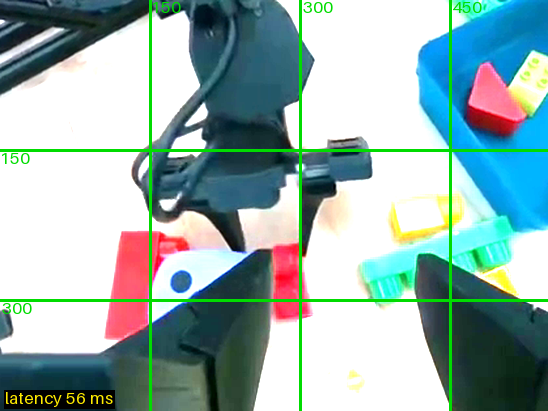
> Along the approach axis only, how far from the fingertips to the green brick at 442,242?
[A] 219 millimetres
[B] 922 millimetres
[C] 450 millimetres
A
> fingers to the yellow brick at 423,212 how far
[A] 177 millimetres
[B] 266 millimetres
B
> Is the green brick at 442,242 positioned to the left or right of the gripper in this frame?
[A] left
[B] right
B
